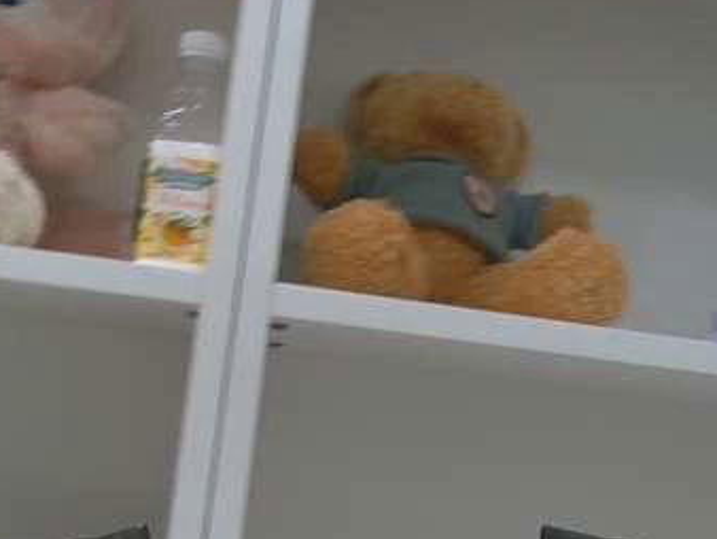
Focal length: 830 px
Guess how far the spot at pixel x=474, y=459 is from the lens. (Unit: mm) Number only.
681
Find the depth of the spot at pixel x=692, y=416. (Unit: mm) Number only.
705
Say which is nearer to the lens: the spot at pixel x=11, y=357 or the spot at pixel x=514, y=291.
spot at pixel x=514, y=291
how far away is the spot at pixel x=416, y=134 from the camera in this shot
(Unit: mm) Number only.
620
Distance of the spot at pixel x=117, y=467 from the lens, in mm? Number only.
644
